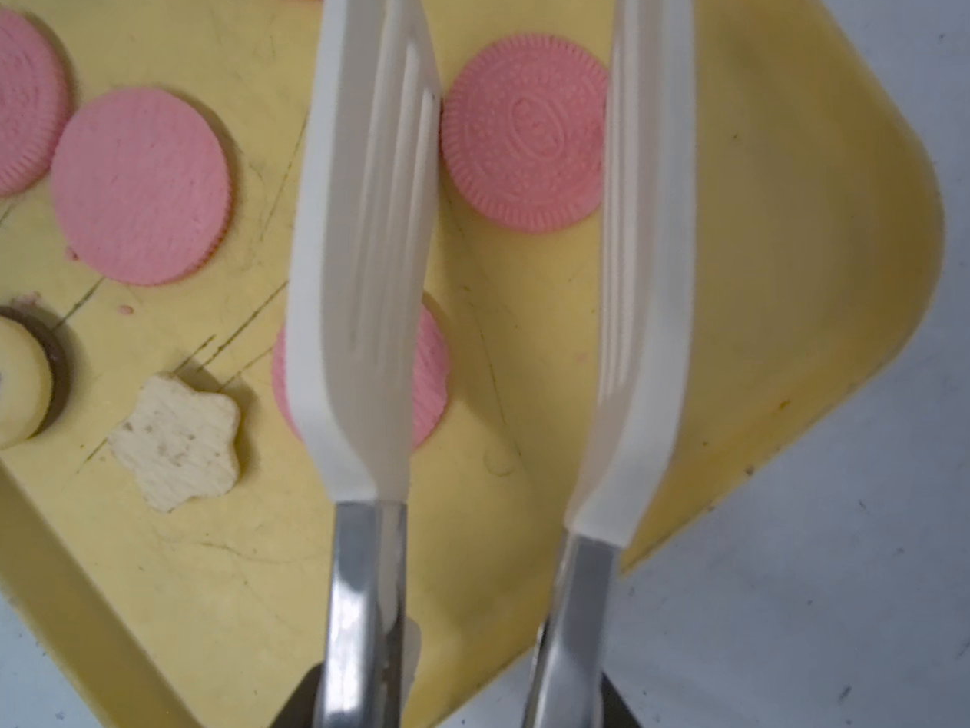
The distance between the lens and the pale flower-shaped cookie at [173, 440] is 4.8 inches.
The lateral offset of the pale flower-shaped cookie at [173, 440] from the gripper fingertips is 2.7 inches left.
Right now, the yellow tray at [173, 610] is 3.2 inches from the gripper tips.
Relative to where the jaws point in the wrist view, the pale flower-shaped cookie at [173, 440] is 0.9 inches up.
